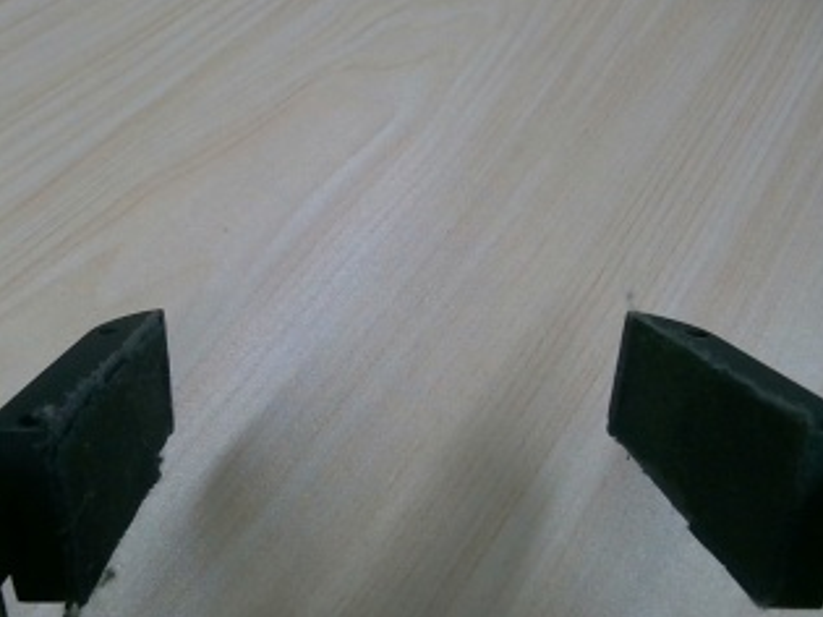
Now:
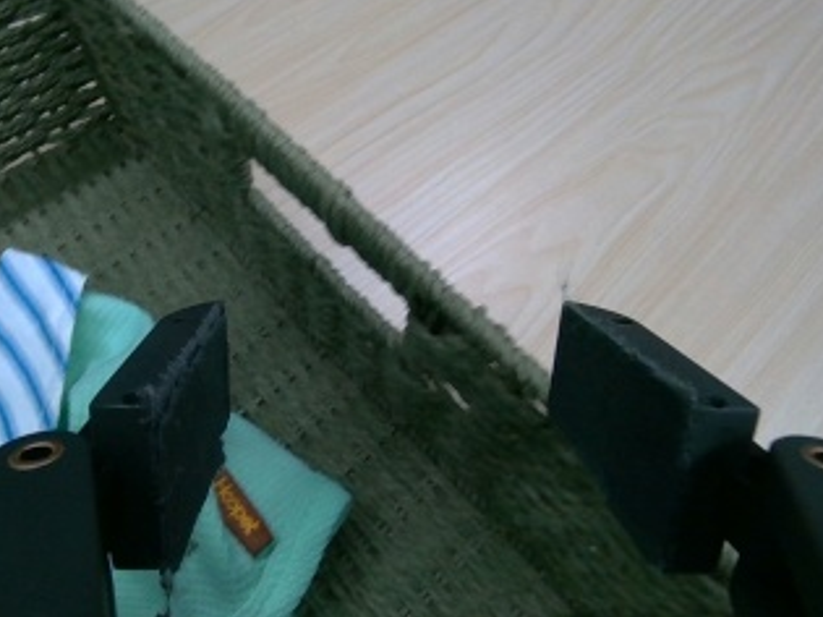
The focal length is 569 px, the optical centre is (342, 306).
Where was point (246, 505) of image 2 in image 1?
out of view
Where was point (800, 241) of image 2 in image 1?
[652, 196]
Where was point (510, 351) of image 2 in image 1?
moved
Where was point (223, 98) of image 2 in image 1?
out of view
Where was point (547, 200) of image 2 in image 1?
[162, 186]
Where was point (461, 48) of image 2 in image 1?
out of view
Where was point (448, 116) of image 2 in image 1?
[7, 57]
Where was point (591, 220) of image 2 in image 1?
[246, 215]
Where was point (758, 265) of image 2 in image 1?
[575, 256]
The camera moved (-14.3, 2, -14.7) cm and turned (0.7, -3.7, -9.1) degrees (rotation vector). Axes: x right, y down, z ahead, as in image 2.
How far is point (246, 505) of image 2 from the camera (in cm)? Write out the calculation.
In image 1: out of view, so can't triangulate
Depth ≈ 18.5 cm
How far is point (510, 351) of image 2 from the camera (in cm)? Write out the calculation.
In image 1: it moved, so can't triangulate
Depth ≈ 13.2 cm
